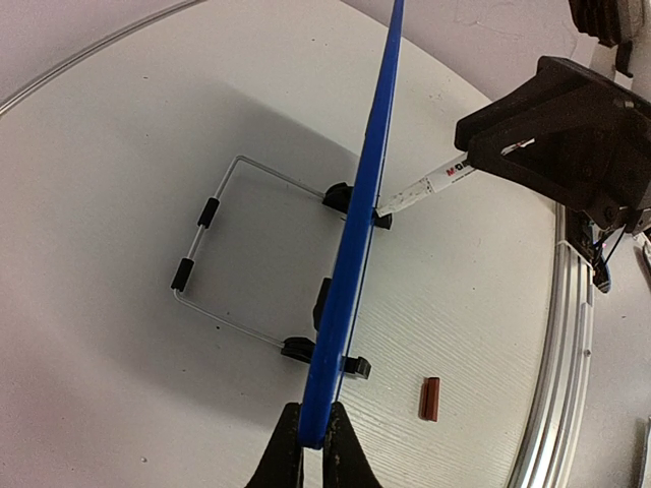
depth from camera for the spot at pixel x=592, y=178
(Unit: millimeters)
About 136 millimeters
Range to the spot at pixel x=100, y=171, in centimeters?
About 29.1 centimeters
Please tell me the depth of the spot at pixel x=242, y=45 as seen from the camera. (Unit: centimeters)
About 44.2 centimeters
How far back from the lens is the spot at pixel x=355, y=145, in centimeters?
About 40.8 centimeters
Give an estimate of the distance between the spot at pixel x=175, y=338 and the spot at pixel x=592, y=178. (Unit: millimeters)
About 296 millimeters
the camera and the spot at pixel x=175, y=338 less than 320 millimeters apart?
Yes
